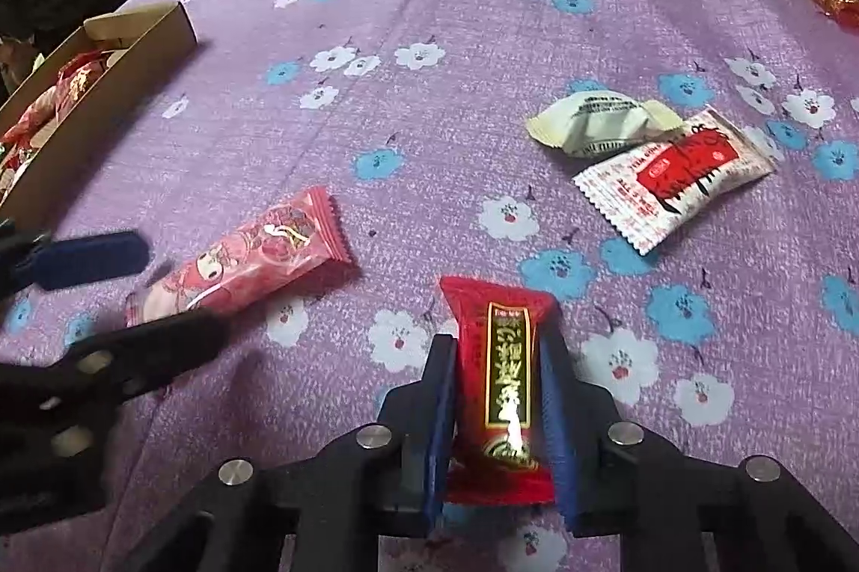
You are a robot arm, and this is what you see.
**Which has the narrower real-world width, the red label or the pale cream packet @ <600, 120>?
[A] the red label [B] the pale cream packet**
[A]

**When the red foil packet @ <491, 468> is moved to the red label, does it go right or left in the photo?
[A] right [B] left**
[A]

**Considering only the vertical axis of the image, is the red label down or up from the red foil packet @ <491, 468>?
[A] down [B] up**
[B]

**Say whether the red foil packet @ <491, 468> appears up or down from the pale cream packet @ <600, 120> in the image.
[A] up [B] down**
[B]

